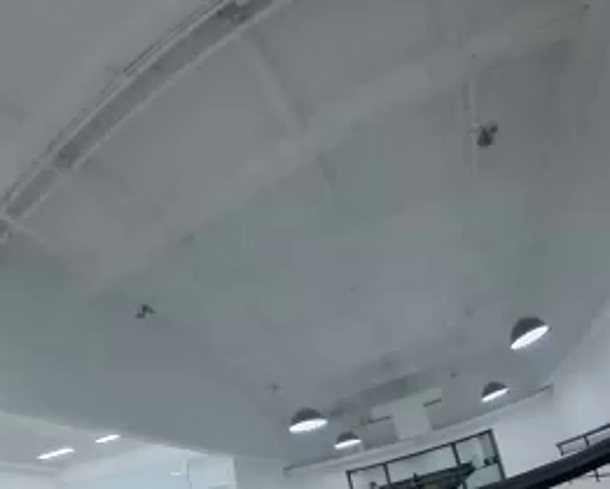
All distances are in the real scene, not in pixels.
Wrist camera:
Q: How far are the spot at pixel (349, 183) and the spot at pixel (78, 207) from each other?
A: 2.53 m.
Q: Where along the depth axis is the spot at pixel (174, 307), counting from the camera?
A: 4.10 m.
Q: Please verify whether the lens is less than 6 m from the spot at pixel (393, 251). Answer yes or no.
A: Yes.
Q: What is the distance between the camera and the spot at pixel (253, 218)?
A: 3.62 m.
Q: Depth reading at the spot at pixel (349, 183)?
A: 3.73 m.
